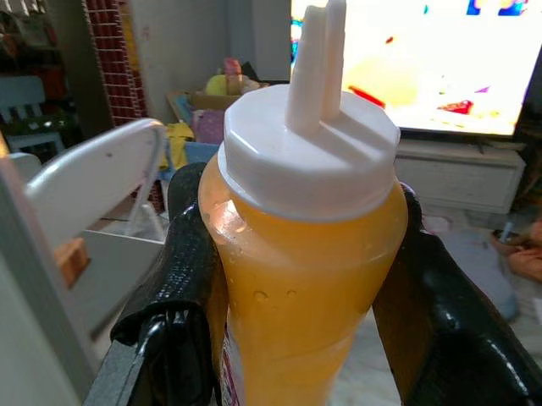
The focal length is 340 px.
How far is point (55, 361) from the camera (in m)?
0.432
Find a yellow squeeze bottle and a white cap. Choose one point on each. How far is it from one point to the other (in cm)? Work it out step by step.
Yellow squeeze bottle: pixel (303, 209), depth ≈ 5.7 cm
White cap: pixel (307, 150), depth ≈ 5.7 cm
Difference across the image ≈ 1.0 cm
Depth difference = 5.7 − 5.7 = 0.0 cm
Total distance = √(difference across the image² + depth difference²) = √(1.0² + 0.0²) = 1.0 cm
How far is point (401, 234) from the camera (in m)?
0.066
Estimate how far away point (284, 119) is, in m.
0.063
